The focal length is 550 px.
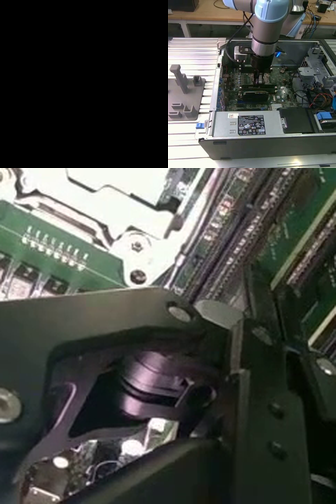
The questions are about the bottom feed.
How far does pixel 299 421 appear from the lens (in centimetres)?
9.6

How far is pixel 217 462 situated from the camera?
0.086m

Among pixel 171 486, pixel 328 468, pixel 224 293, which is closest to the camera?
pixel 171 486

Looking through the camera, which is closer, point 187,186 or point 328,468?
point 328,468

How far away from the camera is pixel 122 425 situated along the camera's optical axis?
0.361 feet

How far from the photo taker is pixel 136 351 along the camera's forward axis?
11.0 centimetres

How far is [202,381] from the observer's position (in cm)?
12.0

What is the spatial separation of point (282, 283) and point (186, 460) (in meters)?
0.091

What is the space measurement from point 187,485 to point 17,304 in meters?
0.043

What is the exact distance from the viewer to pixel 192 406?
120mm

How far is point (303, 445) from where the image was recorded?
0.295 feet

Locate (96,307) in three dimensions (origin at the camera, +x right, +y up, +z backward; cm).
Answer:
(-1.3, 0.5, -10.7)

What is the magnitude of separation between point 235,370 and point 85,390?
29 millimetres

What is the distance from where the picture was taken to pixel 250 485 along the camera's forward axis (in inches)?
2.98

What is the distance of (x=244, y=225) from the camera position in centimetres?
16.9

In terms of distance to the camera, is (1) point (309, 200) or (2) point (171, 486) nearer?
(2) point (171, 486)

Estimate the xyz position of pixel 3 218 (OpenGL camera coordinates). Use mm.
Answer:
(-52, 38, -180)

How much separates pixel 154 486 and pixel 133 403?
3.7 centimetres

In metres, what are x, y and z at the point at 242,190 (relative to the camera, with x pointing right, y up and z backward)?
(0.022, 0.044, -0.164)

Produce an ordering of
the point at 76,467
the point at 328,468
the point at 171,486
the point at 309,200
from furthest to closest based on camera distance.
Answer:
the point at 76,467 > the point at 309,200 > the point at 328,468 > the point at 171,486

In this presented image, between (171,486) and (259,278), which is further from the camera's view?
(259,278)

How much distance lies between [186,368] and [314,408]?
28mm

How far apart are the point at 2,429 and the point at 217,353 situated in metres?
0.062
